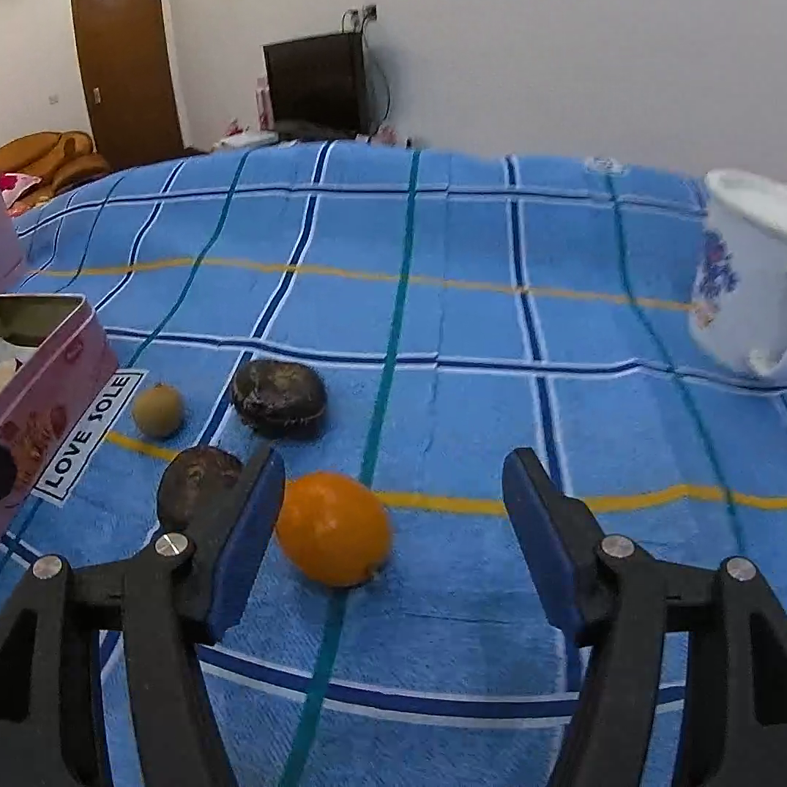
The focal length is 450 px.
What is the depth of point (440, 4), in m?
1.206
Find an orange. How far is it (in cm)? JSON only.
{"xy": [331, 527], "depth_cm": 12.8}
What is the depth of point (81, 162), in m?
2.710
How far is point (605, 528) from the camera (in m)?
0.140
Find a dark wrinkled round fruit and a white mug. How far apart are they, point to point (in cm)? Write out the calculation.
Dark wrinkled round fruit: pixel (277, 398), depth: about 18.0 cm
White mug: pixel (770, 243), depth: about 15.6 cm
Difference in the image plane: about 24.0 cm
Depth difference = 18.0 - 15.6 = 2.4 cm
Distance = sqrt(difference in the image plane^2 + depth difference^2) = sqrt(24.0^2 + 2.4^2) = 24.1 cm
